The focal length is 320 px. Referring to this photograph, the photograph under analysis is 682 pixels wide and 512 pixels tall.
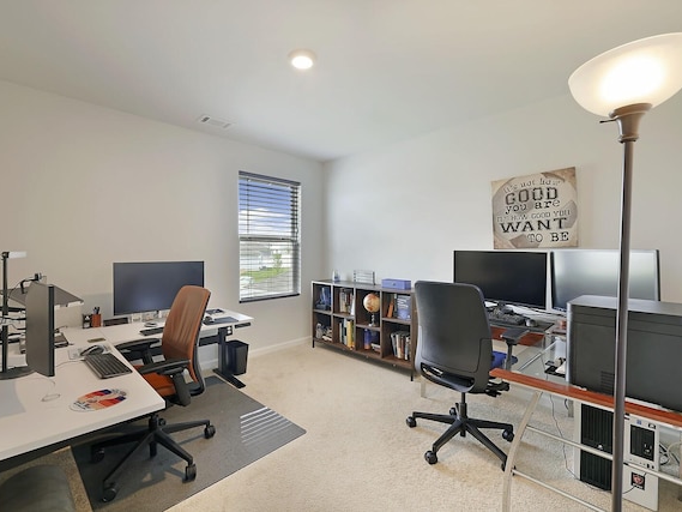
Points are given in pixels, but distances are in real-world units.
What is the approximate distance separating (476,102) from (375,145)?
1.34 m

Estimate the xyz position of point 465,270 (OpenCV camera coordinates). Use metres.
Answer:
(1.10, 0.13, 2.88)

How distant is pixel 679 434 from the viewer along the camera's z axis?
2.10 meters

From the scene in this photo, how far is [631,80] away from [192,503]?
2.50 metres

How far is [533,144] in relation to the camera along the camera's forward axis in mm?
2801

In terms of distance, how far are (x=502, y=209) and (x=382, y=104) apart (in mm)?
1420

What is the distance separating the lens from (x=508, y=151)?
2948 millimetres

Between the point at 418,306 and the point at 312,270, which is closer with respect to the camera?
the point at 418,306

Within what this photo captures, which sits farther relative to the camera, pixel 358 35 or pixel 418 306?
pixel 418 306

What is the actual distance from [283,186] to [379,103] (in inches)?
73.0

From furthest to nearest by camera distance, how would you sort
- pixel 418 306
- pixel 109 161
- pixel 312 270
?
1. pixel 312 270
2. pixel 109 161
3. pixel 418 306

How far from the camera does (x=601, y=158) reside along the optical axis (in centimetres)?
249

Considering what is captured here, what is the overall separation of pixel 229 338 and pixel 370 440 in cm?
203

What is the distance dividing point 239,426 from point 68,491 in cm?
118

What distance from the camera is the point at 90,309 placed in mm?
2750

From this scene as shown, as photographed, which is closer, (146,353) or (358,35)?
(358,35)

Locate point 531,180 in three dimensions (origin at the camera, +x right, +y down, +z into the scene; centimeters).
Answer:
(163, -65, 280)

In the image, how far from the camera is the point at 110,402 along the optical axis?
1279 millimetres

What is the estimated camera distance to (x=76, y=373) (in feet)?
5.22

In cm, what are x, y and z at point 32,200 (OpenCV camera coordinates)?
(-243, -43, 250)

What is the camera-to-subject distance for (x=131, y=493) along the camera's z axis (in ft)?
5.69

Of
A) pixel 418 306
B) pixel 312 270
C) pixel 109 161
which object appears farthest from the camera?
pixel 312 270

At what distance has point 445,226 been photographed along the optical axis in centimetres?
338
